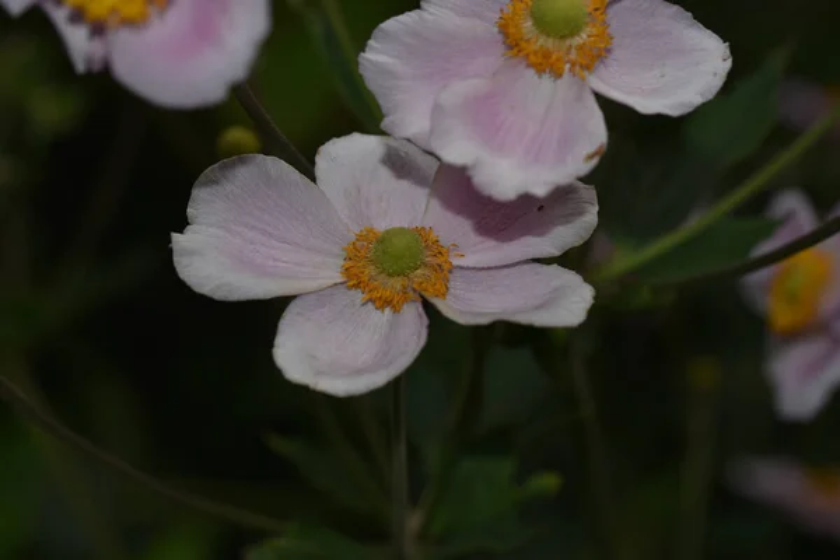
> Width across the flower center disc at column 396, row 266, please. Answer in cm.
About 1.5 cm.
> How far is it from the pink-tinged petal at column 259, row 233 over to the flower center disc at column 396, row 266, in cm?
About 2.0 cm.
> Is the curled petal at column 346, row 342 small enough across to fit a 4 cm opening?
Yes.
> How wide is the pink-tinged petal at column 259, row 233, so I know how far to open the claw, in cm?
About 2.0 cm.
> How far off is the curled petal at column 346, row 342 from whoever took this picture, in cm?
About 26.5 cm.
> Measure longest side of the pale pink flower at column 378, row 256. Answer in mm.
About 58 mm.
